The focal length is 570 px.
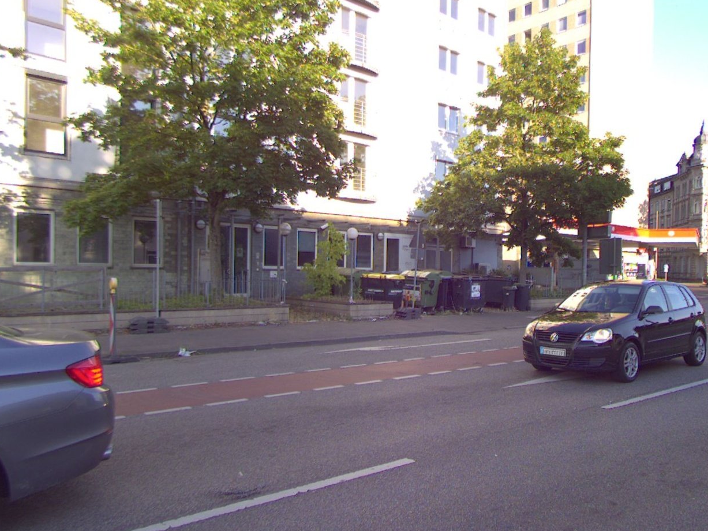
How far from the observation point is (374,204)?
1018 inches

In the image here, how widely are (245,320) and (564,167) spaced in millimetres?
13049

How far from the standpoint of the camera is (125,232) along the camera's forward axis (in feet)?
63.5

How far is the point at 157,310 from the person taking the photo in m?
14.0

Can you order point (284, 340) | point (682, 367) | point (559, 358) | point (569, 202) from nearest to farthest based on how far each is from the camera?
point (559, 358), point (682, 367), point (284, 340), point (569, 202)

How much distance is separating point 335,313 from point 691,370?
1123 cm

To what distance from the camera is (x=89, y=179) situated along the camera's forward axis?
54.9 ft

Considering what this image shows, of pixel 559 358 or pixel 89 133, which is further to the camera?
pixel 89 133

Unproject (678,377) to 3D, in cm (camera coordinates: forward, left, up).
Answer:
(799, -474, -157)

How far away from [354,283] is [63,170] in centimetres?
957

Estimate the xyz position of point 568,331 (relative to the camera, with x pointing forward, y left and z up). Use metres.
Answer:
(8.10, -3.12, -0.93)

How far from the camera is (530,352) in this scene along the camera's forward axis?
865cm

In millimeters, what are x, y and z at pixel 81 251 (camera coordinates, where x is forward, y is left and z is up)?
(18706, 8485, 418)

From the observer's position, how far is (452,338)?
14.0m

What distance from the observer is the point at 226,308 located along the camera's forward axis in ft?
50.4

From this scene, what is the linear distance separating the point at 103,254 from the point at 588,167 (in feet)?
57.0

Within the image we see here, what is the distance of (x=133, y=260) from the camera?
23.8 m

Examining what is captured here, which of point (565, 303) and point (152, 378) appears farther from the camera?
point (565, 303)

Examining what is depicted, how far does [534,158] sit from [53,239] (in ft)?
54.6

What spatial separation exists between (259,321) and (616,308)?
9.80m

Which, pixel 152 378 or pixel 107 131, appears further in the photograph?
pixel 107 131

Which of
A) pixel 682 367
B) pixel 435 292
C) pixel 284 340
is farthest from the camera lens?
pixel 435 292

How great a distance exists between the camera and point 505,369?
896 cm
